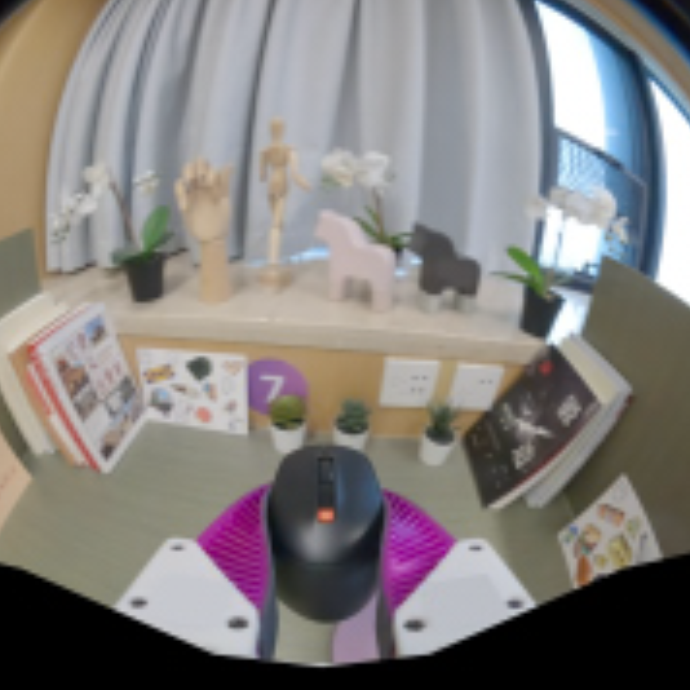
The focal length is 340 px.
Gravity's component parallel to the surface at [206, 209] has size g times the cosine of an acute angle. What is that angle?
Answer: 7 degrees
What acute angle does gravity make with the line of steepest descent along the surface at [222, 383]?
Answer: 10 degrees
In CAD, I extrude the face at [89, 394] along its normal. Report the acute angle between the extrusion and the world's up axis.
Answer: 78 degrees
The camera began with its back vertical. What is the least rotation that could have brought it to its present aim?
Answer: 28 degrees
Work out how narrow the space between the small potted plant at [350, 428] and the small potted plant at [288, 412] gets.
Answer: 4.8cm
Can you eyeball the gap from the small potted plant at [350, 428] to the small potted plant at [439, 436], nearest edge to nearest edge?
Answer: 9.0cm
